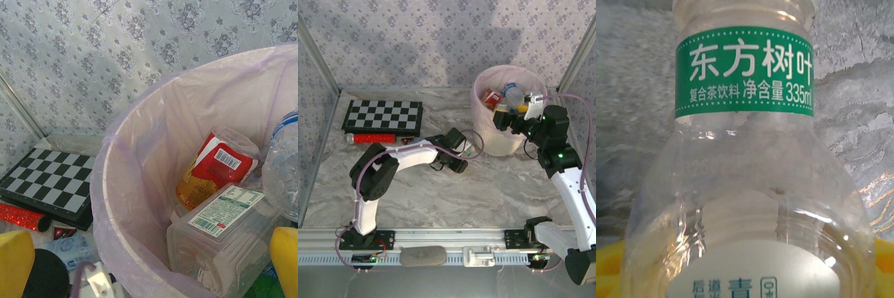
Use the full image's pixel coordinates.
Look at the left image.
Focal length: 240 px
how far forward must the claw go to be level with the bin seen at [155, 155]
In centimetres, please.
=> About 17.1 cm.
